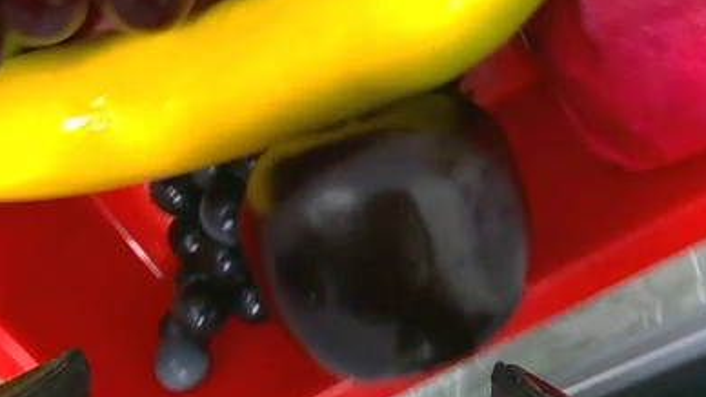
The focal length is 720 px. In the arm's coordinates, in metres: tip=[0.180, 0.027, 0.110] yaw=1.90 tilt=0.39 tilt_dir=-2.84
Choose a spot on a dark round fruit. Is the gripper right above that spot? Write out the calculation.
Dark round fruit: at (182, 359)
Spot straight below the gripper: (289, 347)
Error right in the picture ~ -0.035 m
Error up in the picture ~ -0.037 m
Picture right, in the arm's axes = (cos(yaw), sin(yaw)) = (cos(1.90), sin(1.90)) = (-0.323, 0.946)
Picture up, in the arm's axes = (-sin(yaw), cos(yaw)) = (-0.946, -0.323)
Move = error right * picture right + error up * picture up = -0.035 * (-0.323, 0.946) + (-0.037) * (-0.946, -0.323) = (0.046, -0.021) m
New position = tip + move = (0.180, 0.027) + (0.046, -0.021) = (0.226, 0.006) m
Length of the move = sqrt(0.046**2 + (-0.021)**2) = 0.051 m
Lined up (within 0.02 m)? 0.051 >= 0.02, so no
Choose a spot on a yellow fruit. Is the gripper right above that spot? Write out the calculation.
Yellow fruit: at (384, 17)
Spot straight below the gripper: (289, 347)
Error right in the picture ~ 0.018 m
Error up in the picture ~ 0.068 m
Picture right, in the arm's axes = (cos(yaw), sin(yaw)) = (cos(1.90), sin(1.90)) = (-0.323, 0.946)
Picture up, in the arm's axes = (-sin(yaw), cos(yaw)) = (-0.946, -0.323)
Move = error right * picture right + error up * picture up = 0.018 * (-0.323, 0.946) + 0.068 * (-0.946, -0.323) = (-0.070, -0.005) m
New position = tip + move = (0.180, 0.027) + (-0.070, -0.005) = (0.110, 0.022) m
Length of the move = sqrt((-0.070)**2 + (-0.005)**2) = 0.070 m
Lined up (within 0.02 m)? 0.070 >= 0.02, so no
